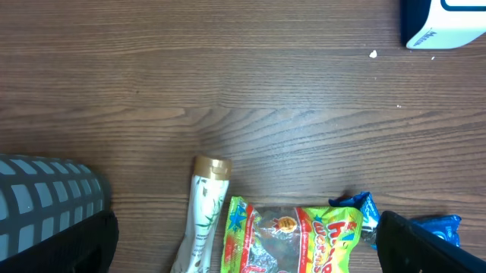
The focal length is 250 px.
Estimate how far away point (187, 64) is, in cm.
35.9
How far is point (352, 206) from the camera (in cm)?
32.1
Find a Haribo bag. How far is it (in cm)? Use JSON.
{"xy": [282, 240], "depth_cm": 30.6}
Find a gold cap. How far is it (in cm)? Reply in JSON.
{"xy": [211, 167], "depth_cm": 30.2}
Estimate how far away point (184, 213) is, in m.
0.345
